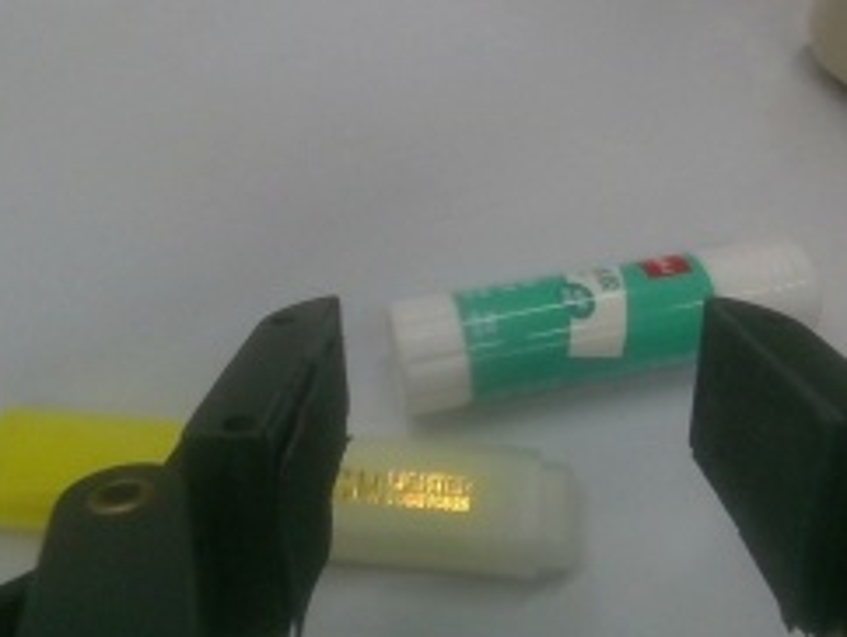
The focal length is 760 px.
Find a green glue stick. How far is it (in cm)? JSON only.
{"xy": [502, 341], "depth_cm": 16.1}
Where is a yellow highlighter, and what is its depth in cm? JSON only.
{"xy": [456, 509], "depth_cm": 15.0}
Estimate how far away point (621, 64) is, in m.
0.246
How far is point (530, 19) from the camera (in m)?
0.257
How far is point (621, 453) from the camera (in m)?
0.173
